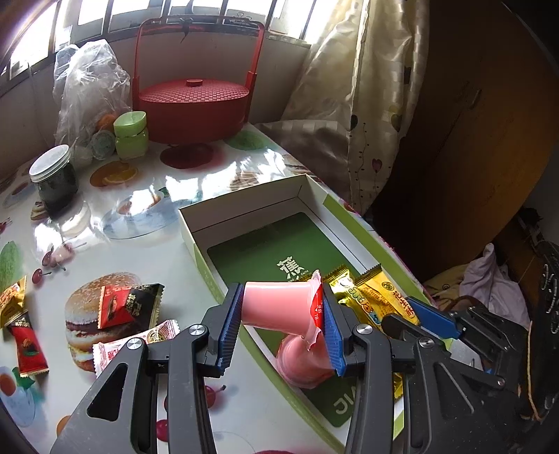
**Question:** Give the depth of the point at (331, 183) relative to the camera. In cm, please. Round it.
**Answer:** 56 cm

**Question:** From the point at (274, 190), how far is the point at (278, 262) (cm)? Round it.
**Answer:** 8 cm

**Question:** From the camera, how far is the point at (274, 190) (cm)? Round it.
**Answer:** 23 cm

